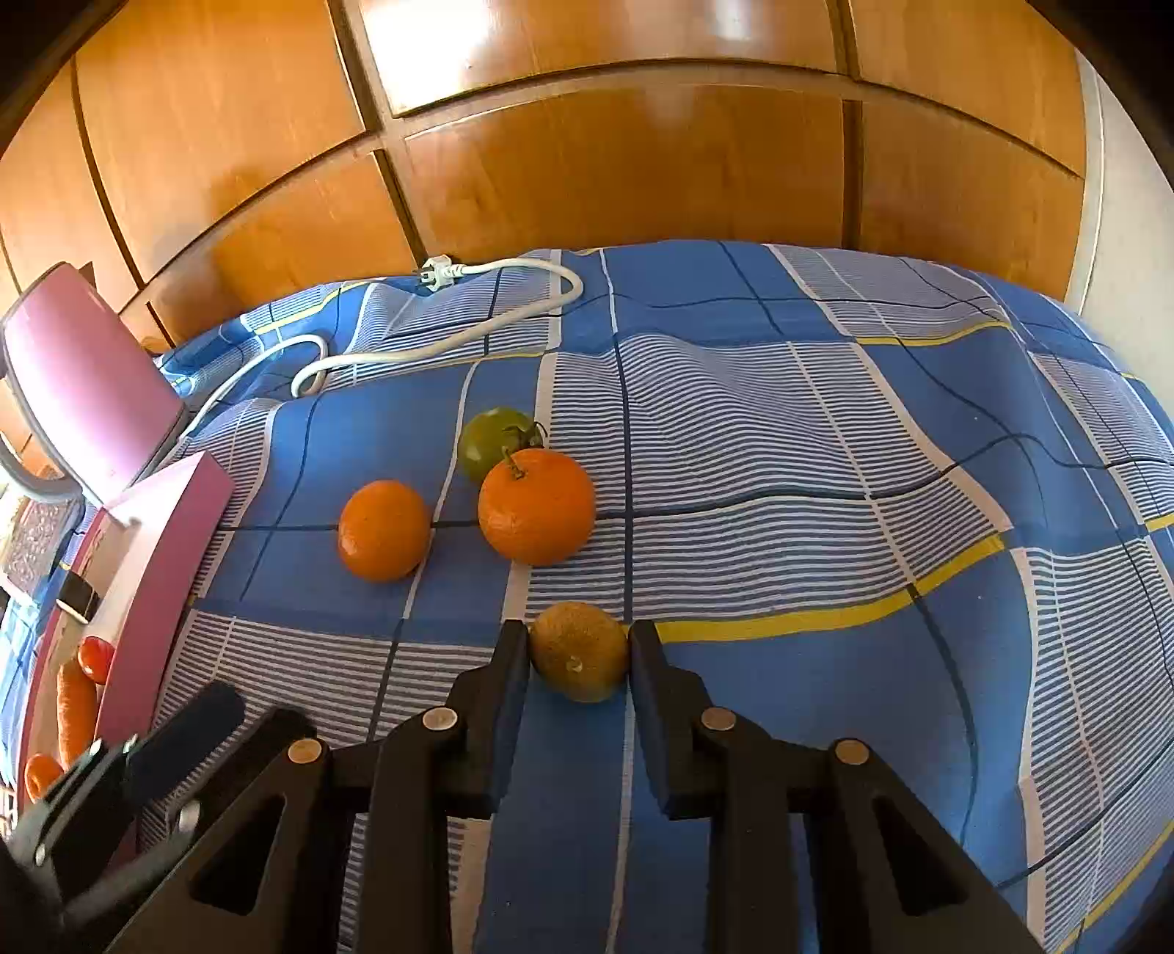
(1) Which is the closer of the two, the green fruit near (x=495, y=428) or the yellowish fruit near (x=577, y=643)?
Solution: yellowish fruit
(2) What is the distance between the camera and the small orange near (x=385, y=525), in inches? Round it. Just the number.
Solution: 6
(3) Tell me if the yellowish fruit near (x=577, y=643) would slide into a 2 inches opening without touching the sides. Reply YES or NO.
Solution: YES
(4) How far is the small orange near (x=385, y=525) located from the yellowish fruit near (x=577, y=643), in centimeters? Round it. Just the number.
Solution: 8
